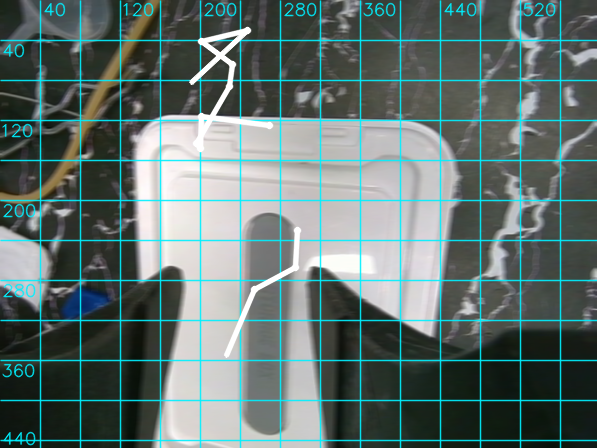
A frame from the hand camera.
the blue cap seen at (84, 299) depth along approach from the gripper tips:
9.6 cm
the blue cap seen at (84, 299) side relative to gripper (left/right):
Left
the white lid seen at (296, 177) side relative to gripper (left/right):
Right
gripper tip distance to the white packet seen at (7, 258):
31.4 cm
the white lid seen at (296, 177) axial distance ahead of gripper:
10.7 cm
